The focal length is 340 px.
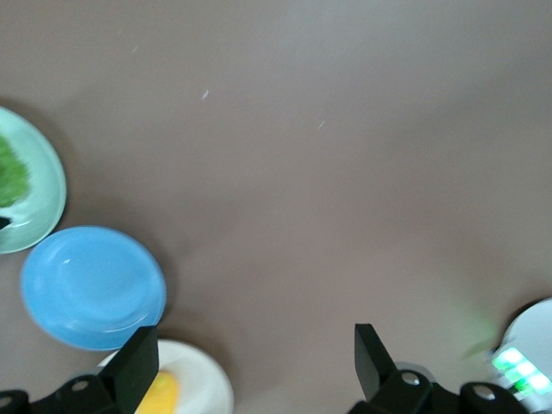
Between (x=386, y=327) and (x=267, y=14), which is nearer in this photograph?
(x=267, y=14)

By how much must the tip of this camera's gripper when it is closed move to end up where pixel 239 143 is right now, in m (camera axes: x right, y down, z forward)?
(-0.042, -0.148, 0.292)

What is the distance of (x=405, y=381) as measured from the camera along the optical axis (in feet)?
0.33

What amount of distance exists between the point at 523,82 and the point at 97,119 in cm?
57.6

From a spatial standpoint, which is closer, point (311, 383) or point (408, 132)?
point (408, 132)

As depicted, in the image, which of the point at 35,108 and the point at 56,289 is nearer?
the point at 35,108

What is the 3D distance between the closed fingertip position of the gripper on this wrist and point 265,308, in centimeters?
37.6

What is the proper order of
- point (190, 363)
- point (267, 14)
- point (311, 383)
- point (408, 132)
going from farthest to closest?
point (311, 383), point (190, 363), point (408, 132), point (267, 14)

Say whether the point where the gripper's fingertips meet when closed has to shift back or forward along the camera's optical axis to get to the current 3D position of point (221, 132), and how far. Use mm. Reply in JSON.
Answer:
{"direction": "forward", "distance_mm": 287}

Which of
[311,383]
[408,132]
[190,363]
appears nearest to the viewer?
[408,132]

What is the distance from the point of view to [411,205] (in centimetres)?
49.3

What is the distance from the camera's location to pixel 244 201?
47.8cm

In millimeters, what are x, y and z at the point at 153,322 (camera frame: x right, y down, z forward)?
(-183, 167, 489)

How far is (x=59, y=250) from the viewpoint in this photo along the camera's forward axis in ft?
1.55

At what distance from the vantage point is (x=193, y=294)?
20.22 inches

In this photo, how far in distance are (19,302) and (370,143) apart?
0.57 meters

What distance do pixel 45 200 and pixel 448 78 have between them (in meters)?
0.57

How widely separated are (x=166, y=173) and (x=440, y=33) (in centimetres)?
40.8

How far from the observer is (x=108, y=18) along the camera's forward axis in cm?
40.6

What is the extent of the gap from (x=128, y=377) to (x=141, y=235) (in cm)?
39.3

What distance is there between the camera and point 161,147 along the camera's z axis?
17.76 inches

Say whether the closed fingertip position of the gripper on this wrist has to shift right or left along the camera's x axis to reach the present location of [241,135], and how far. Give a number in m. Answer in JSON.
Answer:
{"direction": "left", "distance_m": 0.039}

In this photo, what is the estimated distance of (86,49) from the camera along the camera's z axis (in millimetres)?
413

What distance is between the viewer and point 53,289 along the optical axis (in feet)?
1.59

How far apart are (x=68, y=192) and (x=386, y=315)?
514 millimetres

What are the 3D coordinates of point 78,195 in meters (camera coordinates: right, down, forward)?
(-0.279, -0.018, 0.462)

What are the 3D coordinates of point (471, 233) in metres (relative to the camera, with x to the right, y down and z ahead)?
(0.297, 0.038, 0.510)
